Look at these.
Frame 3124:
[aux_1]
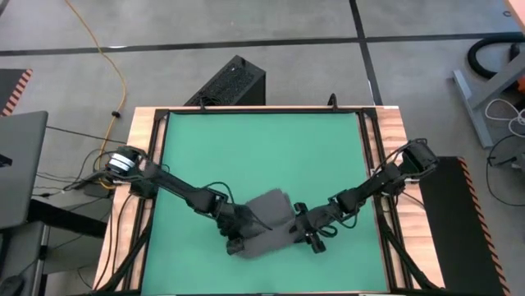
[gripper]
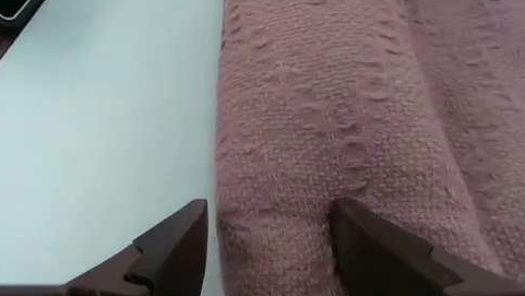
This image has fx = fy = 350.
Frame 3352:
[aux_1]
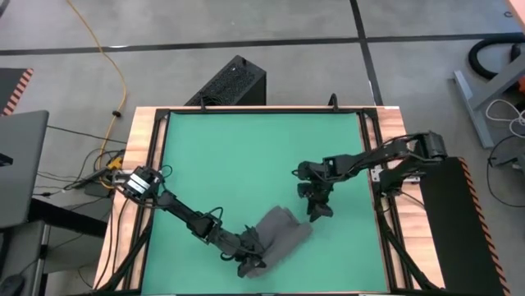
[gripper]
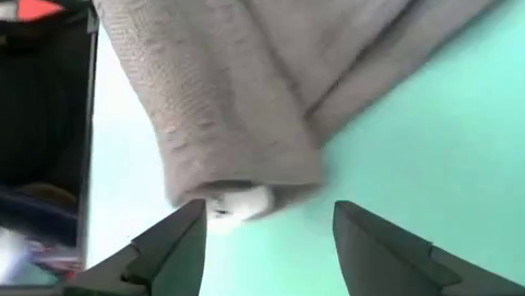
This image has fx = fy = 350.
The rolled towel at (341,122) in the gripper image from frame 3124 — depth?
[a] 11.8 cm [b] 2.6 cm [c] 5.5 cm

a

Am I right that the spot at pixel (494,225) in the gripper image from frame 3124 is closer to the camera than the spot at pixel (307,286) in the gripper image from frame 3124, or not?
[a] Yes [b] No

b

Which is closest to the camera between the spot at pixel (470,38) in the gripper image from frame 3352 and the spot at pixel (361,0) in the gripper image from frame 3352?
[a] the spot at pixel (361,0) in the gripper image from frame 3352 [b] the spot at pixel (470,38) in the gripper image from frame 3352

b

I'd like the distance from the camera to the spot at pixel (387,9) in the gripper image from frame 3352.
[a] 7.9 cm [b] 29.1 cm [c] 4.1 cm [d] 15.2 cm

d

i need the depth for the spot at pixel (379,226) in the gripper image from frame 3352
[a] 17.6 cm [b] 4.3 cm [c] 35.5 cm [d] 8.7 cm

d

